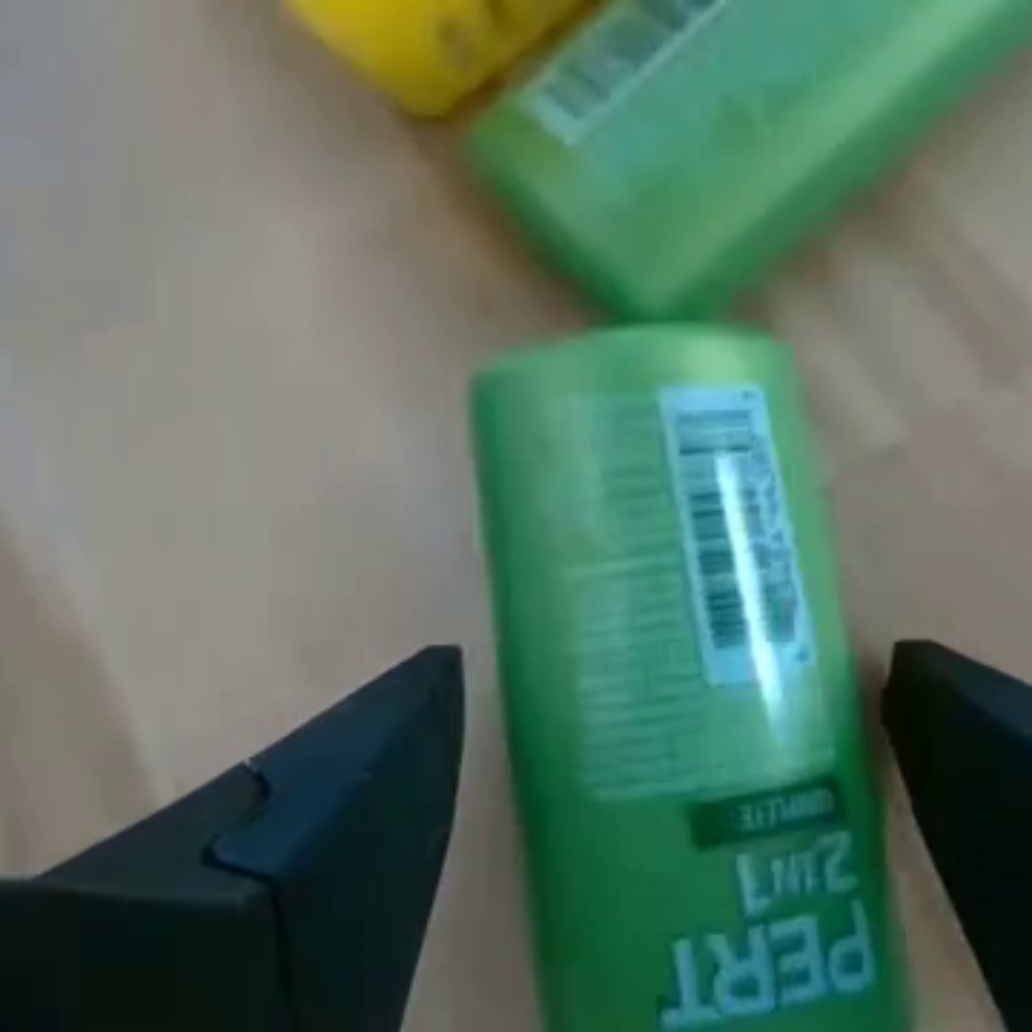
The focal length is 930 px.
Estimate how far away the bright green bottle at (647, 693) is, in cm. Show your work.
True span: about 3.7 cm
Edges: (505, 712), (852, 667)
Span in pixels = sqrt((852 - 505)^2 + (712 - 667)^2) = 350 px
Depth = focal length * true span / span in pixels = 930 * 3.7 / 350 = 9.8 cm
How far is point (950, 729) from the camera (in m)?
0.091
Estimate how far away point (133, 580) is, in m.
0.135
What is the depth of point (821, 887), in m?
0.090
